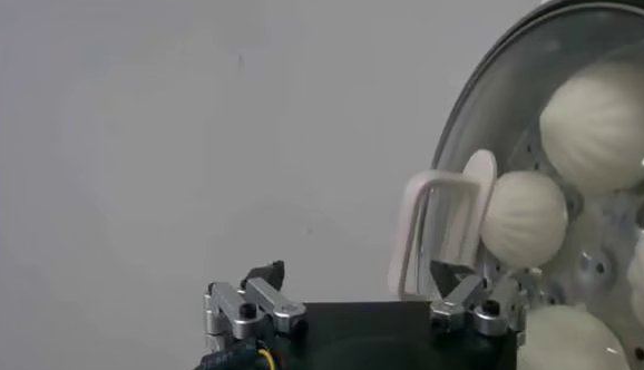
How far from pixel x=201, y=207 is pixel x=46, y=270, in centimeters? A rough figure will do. Around 24 cm
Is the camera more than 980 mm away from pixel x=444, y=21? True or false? False
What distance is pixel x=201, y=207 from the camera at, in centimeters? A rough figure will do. Around 53 cm
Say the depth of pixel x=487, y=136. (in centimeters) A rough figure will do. Around 32 cm
